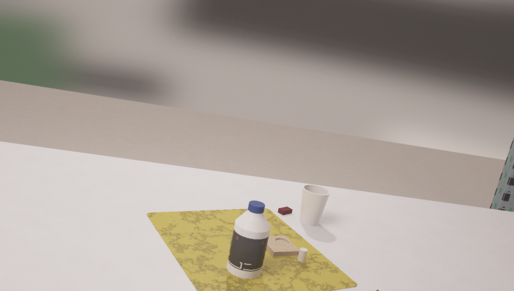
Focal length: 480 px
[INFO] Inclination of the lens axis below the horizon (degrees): 15
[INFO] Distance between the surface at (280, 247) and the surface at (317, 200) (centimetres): 18.7
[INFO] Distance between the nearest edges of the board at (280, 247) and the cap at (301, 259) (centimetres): 1.2
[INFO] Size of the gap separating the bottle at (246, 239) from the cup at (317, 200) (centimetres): 25.7
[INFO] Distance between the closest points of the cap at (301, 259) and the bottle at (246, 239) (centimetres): 9.8
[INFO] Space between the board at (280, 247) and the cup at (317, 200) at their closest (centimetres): 11.7
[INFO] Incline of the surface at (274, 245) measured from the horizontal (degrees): 2
